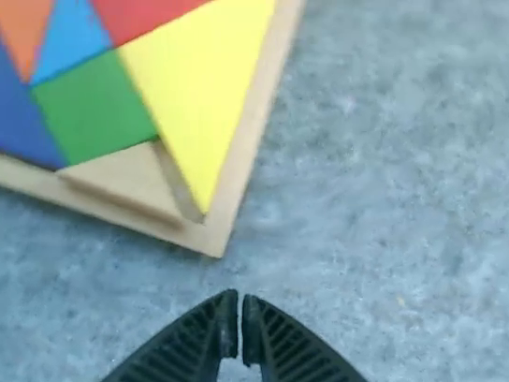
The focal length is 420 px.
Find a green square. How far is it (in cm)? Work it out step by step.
Pixel: (96, 116)
Edge pixels: (52, 132), (136, 92)
Apparent size = sqrt((136 - 52)**2 + (132 - 92)**2) = 93 px
Real size ~ 3.4 cm
Depth = focal length * real size / apparent size = 420 * 3.4 / 93 = 15.4 cm
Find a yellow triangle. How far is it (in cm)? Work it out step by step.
Pixel: (190, 67)
Edge pixels: (129, 71), (242, 107)
Apparent size = sqrt((242 - 129)**2 + (107 - 71)**2) = 119 px
Real size ~ 4.3 cm
Depth = focal length * real size / apparent size = 420 * 4.3 / 119 = 15.2 cm
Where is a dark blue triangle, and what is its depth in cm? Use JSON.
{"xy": [1, 119], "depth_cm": 15.6}
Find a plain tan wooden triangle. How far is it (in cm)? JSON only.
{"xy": [128, 177], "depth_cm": 15.7}
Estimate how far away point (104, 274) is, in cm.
16.4
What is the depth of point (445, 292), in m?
0.165
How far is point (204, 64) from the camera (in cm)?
15.6
